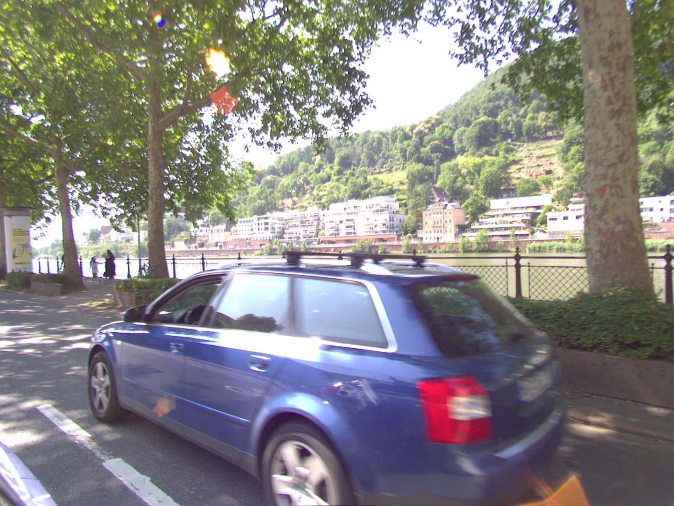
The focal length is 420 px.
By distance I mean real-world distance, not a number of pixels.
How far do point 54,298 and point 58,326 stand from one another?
25.4ft

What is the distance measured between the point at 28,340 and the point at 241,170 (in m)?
17.4

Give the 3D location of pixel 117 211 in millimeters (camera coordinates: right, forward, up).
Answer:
(-14843, 28563, 2696)

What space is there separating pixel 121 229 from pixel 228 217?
9.27m

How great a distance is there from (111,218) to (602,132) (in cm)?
2979

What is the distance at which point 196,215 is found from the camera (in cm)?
2095

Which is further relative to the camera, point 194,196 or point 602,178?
point 194,196

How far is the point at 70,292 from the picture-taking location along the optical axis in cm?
1677

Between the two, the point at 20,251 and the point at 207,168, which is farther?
the point at 20,251

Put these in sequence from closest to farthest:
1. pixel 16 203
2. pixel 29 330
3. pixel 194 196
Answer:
pixel 29 330, pixel 194 196, pixel 16 203

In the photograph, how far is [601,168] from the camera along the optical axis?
15.6 ft

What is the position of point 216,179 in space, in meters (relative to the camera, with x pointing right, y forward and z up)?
(-6.56, 22.97, 3.91)

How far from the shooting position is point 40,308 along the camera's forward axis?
12.4m

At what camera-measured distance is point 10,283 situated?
2192 cm

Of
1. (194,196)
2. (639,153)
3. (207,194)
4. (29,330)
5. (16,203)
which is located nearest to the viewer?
(639,153)

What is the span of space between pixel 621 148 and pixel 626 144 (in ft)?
0.21

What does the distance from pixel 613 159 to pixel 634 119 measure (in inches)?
18.7

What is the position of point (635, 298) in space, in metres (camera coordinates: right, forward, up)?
(3.31, 4.64, -0.49)

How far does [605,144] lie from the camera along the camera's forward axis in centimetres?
474

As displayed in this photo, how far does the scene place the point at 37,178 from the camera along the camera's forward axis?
98.1 feet

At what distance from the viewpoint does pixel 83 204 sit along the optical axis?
106 feet

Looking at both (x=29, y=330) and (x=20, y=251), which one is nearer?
(x=29, y=330)

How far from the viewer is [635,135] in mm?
4640
